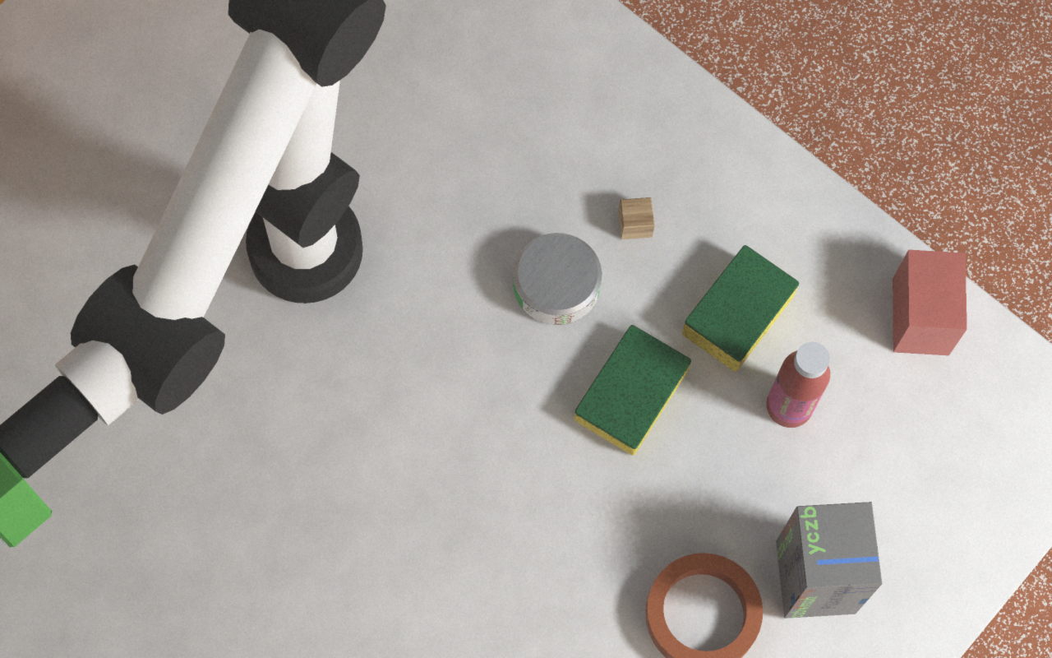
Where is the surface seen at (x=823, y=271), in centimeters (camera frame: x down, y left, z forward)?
(-5.7, -29.2, 193.0)

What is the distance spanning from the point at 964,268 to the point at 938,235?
1.01m

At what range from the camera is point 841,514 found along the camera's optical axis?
5.618 feet

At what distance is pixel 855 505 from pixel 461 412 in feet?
1.28

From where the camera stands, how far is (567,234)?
1.90 m

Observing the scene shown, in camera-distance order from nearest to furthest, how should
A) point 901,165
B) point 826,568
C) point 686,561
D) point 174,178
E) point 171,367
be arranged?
point 171,367
point 826,568
point 686,561
point 174,178
point 901,165

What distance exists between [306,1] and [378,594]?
0.58 metres

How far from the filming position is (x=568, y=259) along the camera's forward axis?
189.1 cm

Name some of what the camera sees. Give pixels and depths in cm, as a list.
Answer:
- bottle (799, 385): 177.3 cm

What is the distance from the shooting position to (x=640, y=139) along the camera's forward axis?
1974 millimetres

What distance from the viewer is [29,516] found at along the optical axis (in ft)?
5.08

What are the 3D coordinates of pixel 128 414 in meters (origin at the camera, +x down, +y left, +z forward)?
(0.081, 0.377, 1.866)

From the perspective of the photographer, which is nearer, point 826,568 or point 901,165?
point 826,568

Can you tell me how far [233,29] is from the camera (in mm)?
2006

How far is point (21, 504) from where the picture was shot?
5.036 feet

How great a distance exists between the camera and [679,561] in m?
1.80

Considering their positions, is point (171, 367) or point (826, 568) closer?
point (171, 367)

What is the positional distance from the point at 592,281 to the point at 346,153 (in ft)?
0.94
